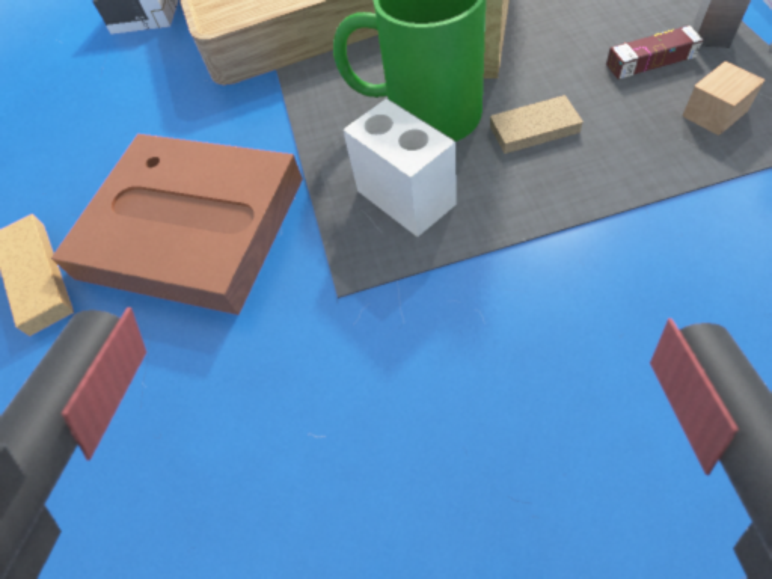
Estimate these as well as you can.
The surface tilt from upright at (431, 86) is 0 deg.
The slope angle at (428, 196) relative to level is 90 deg.
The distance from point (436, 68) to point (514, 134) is 8.2 cm.
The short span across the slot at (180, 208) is 2.8 cm.
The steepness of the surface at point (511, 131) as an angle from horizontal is 1 deg.
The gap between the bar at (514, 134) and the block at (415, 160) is 6.0 cm.
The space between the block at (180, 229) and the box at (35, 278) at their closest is 0.7 cm.
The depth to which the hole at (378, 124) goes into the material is 1.5 cm.
